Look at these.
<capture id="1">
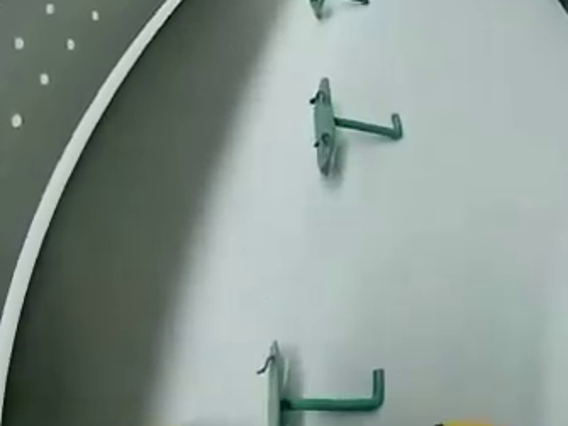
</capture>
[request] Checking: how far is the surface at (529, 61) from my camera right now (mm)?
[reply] 196
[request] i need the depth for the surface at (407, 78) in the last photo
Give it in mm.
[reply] 185
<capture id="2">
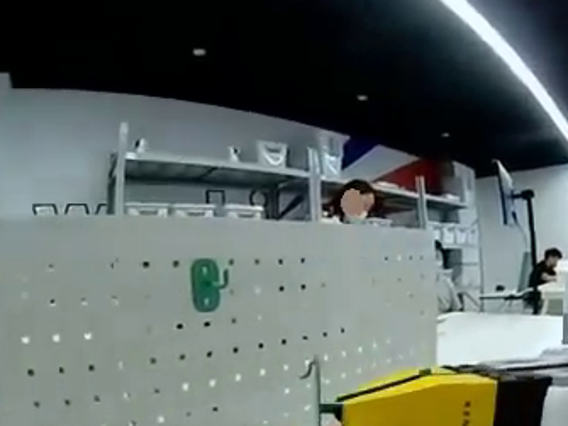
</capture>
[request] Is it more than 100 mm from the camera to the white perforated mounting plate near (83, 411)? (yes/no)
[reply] Yes.
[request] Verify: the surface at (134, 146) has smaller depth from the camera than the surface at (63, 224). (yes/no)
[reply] No.
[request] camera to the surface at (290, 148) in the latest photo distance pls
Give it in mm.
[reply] 3539
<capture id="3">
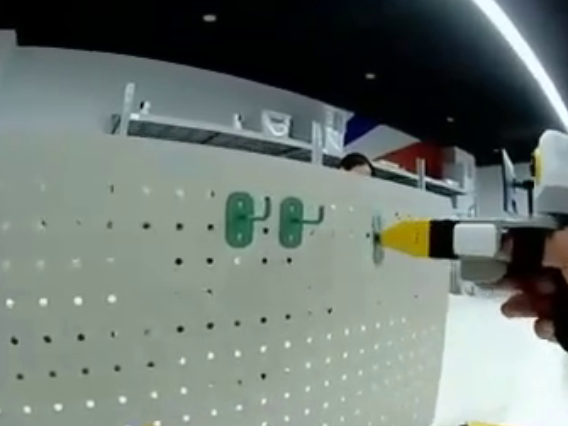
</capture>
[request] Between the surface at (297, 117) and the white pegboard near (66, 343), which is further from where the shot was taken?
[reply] surface at (297, 117)
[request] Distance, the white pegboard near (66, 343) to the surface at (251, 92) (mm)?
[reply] 3280
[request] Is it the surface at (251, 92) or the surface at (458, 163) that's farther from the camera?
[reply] surface at (458, 163)
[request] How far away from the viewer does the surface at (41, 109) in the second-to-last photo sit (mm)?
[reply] 2287
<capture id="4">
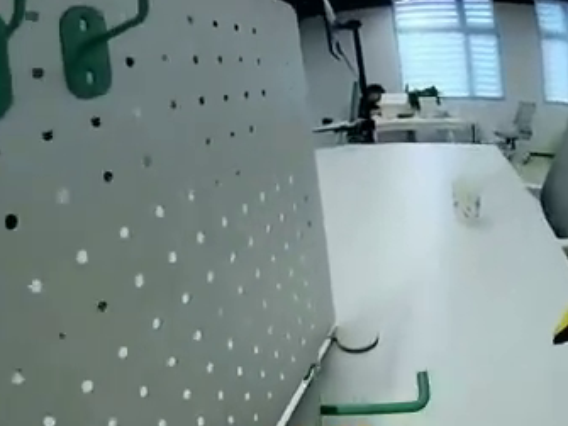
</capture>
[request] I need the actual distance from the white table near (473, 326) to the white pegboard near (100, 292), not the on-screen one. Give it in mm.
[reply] 404
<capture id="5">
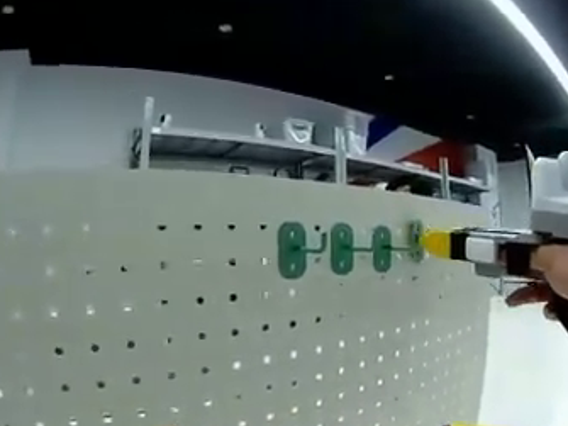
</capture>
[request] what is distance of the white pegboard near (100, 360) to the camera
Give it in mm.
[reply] 200
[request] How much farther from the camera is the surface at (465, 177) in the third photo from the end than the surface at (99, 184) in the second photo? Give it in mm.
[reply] 2114
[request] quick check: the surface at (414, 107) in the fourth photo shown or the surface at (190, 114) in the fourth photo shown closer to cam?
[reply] surface at (190, 114) in the fourth photo shown
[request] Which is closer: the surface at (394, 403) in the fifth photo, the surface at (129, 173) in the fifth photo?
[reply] surface at (129, 173) in the fifth photo
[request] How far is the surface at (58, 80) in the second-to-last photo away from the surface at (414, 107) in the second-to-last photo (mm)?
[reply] 3910
